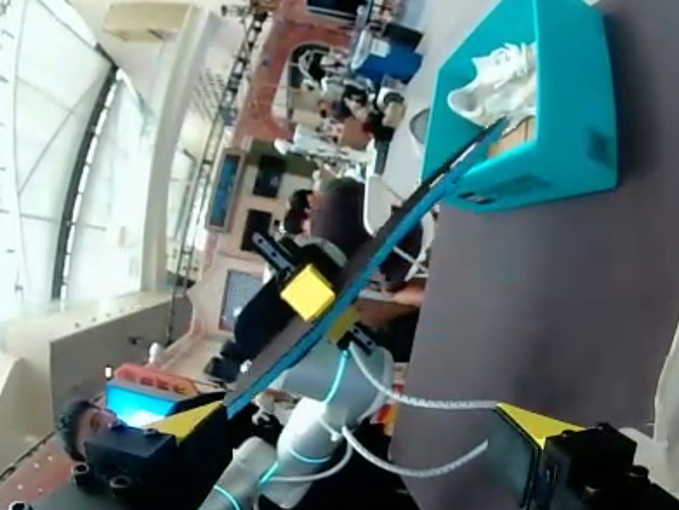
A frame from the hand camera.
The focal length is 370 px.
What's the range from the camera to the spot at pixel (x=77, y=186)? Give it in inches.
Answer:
244.5 in.
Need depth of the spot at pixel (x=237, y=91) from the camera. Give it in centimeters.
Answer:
691.5 cm.
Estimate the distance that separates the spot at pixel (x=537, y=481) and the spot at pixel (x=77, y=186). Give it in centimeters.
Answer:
847.6 cm.
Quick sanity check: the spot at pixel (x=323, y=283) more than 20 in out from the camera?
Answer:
No.
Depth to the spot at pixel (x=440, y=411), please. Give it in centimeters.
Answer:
68.9 cm.
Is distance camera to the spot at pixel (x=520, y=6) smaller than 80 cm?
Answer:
Yes.
